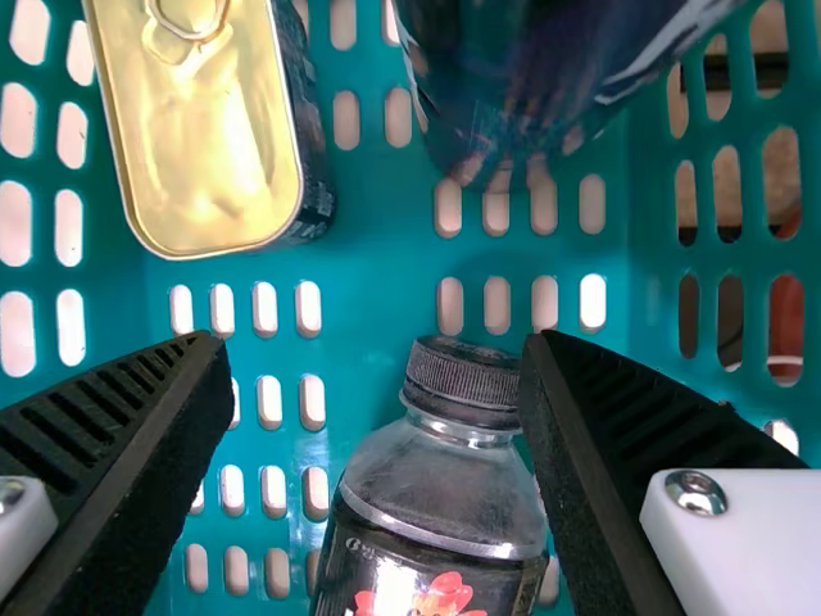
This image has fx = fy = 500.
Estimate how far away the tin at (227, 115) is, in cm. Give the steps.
Actual span ≈ 6.4 cm
Edge pixels: (109, 134), (315, 101)
Apparent span = √((315 - 109)² + (134 - 101)²) = 209 px
Depth = focal length · actual span / apparent span = 500 · 6.4 / 209 = 15.3 cm
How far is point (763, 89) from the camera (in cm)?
12.3
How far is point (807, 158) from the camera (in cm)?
10.8
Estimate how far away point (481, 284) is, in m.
0.192
